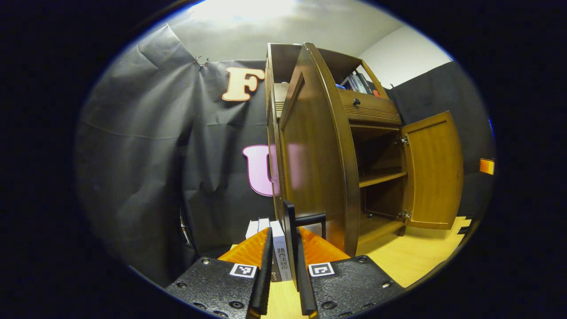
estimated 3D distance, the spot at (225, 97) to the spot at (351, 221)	84.2 cm.
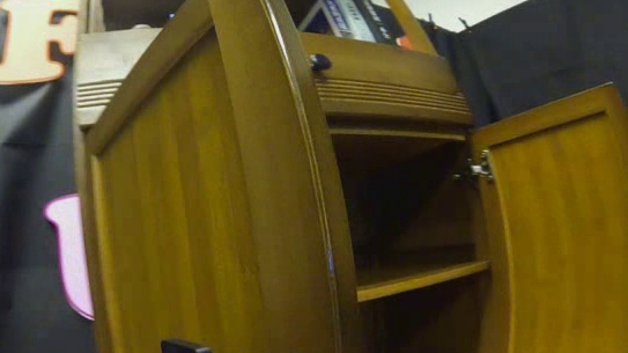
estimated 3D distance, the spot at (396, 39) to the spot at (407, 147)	27.3 cm.
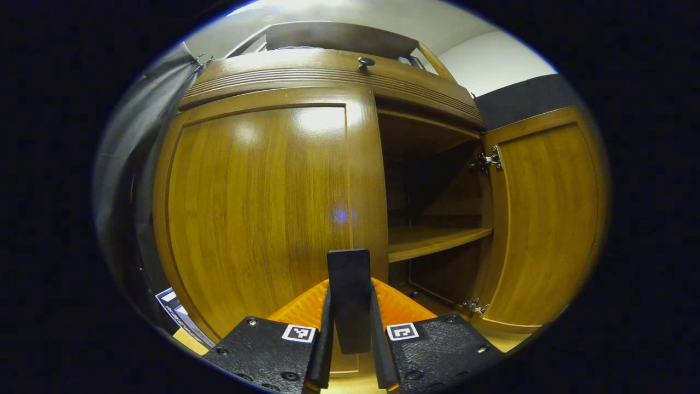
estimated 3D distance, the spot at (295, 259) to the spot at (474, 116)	40.3 cm.
